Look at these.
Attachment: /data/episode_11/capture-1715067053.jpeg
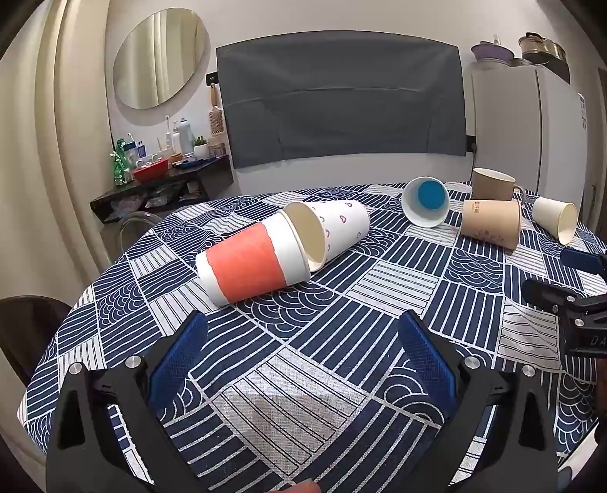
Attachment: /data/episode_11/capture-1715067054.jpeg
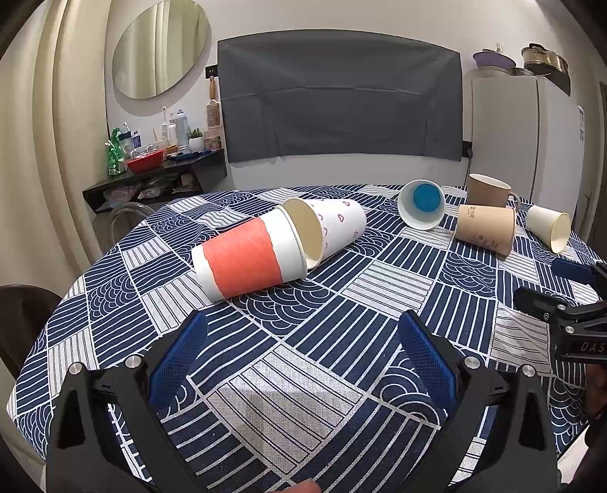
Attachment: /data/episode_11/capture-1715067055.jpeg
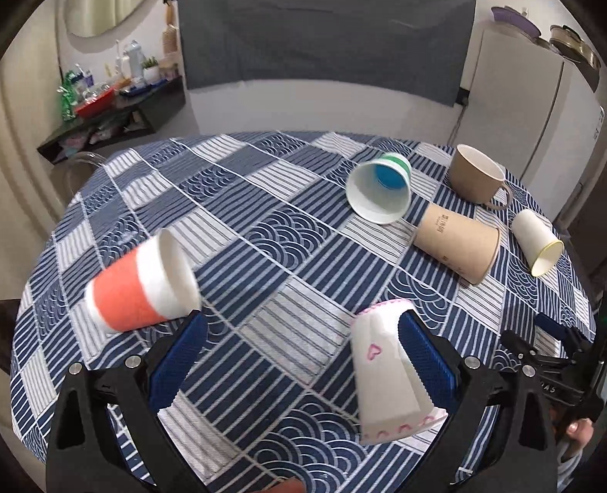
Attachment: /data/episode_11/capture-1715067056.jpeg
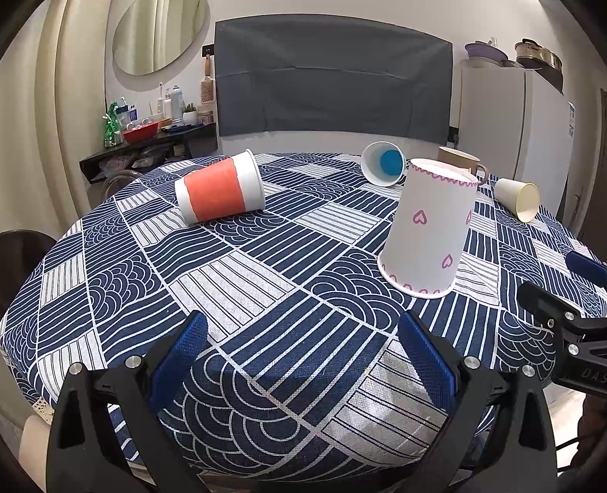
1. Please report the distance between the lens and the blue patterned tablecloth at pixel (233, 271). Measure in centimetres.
Roughly 18.6cm from the viewpoint.
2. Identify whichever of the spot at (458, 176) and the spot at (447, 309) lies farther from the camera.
The spot at (447, 309) sits farther back.
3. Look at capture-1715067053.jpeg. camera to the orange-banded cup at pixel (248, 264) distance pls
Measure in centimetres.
Looks like 19.1cm.
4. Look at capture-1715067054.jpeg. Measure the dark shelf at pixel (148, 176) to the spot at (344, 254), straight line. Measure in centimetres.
Roughly 83.3cm in a straight line.
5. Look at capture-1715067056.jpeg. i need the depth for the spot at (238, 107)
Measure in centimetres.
I'd estimate 92.4cm.
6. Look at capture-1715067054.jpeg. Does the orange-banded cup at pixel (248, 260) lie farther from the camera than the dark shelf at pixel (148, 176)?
No
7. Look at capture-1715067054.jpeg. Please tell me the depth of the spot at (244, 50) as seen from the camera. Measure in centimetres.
Looks like 74.5cm.
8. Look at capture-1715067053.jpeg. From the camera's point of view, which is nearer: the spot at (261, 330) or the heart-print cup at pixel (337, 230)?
The spot at (261, 330) sits closer.
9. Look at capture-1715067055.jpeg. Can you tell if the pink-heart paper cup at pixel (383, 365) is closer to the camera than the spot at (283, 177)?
Yes
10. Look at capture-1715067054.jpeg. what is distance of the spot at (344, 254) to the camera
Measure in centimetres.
Around 27.6cm.
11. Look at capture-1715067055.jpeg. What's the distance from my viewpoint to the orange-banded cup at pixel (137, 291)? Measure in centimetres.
Close to 13.5cm.
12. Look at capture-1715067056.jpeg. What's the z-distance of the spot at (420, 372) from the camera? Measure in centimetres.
8.3cm or so.
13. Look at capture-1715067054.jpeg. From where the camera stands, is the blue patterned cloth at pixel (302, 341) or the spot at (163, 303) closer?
The nearer one is the blue patterned cloth at pixel (302, 341).
